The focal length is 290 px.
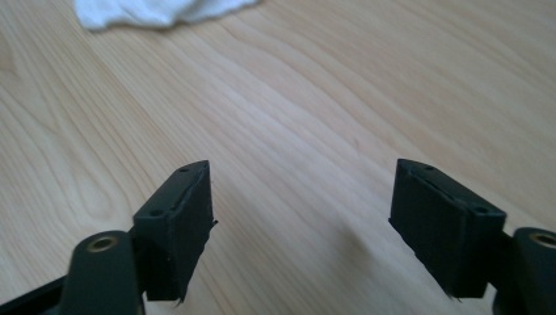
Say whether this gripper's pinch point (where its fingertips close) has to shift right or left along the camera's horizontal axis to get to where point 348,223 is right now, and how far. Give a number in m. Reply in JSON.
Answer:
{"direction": "right", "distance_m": 0.022}

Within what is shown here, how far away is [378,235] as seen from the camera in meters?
0.121

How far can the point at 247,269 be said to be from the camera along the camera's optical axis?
0.366 ft

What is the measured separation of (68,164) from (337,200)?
123 millimetres

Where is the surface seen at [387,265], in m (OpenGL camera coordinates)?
(0.044, -0.044, -0.115)

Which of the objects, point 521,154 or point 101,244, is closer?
point 101,244

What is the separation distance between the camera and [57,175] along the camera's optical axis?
4.94 inches

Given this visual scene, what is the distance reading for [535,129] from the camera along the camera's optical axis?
0.499 feet

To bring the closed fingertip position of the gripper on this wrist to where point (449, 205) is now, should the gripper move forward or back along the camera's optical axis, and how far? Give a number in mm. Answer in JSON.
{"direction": "back", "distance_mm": 43}

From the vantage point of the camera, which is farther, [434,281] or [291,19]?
[291,19]

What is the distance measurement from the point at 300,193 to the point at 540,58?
182mm

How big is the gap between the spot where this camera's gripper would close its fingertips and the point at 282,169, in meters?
0.022

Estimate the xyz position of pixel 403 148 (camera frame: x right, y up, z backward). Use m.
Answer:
(0.063, 0.004, -0.142)

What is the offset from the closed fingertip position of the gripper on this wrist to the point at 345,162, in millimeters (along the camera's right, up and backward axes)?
(24, 4, -24)

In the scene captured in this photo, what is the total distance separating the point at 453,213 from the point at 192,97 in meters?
0.128

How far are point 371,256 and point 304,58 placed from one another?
0.114 metres

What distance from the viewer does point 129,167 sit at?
129 mm

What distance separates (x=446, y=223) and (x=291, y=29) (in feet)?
0.493

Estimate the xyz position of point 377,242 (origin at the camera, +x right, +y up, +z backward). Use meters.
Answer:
(0.042, -0.036, -0.119)

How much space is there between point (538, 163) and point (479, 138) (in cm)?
2.9

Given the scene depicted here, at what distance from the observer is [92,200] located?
0.121m

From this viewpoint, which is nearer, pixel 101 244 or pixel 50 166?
pixel 101 244

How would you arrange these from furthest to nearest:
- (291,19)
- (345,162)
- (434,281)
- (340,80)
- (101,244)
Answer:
1. (291,19)
2. (340,80)
3. (345,162)
4. (434,281)
5. (101,244)

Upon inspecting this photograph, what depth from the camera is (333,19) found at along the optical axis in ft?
0.615

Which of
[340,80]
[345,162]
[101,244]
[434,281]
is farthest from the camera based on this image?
[340,80]

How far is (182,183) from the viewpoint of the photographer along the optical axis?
0.079m

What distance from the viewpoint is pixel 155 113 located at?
14.4 cm
